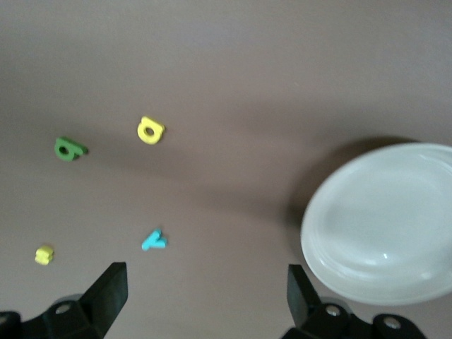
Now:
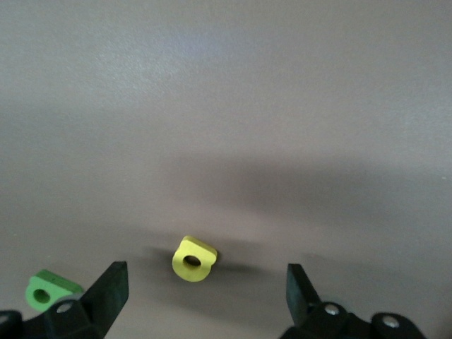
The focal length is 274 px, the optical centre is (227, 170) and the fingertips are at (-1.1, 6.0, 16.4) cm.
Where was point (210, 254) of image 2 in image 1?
[160, 127]
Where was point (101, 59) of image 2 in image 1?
out of view
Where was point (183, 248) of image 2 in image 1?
[144, 123]
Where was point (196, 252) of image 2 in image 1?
[151, 125]
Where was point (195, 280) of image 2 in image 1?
[151, 143]
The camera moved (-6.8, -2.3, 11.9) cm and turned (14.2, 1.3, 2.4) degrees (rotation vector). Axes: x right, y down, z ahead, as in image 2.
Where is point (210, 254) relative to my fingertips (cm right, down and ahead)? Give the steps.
In image 1: (160, 127)
Lens distortion: small
Without the rotation = (160, 127) rotated by (-14.2, -1.3, -2.4) degrees = (153, 198)
Disparity in x = 153 - 210 = -57 px
Pixels from centre = 153 - 227 = -74 px
Depth = (focal length * move right - pixels from centre * move ahead) / disparity = (274 * (-6.8) - (-74) * 11.9) / (-57) = (-1863.2 - (-880.6)) / (-57) = -982.6 / (-57) = 17.2 cm
Right of the camera = (x - centre x) * depth / focal length = (210 - 227) * 17.2 / 274 = -1.1 cm
Down from the camera = (y - centre y) * depth / focal length = (254 - 170) * 17.2 / 274 = 5.3 cm
Offset = (right, down, depth) - fingertips = (-1.1, 5.3, 17.2) - (-1.1, 6.0, 16.4) = (0.0, -0.7, 0.8) cm
Between the fingers? maybe
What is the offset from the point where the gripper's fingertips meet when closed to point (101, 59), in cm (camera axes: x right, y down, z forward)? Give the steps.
In image 1: out of view, so can't triangulate
Depth ≈ 16.2 cm
Right of the camera = (x - centre x) * depth / focal length = (101 - 227) * 16.2 / 274 = -7.4 cm
Down from the camera = (y - centre y) * depth / focal length = (59 - 170) * 16.2 / 274 = -6.6 cm
Offset = (right, down, depth) - fingertips = (-7.4, -6.6, 16.2) - (-1.1, 6.0, 16.4) = (-6.3, -12.6, -0.2) cm
Between the fingers? no
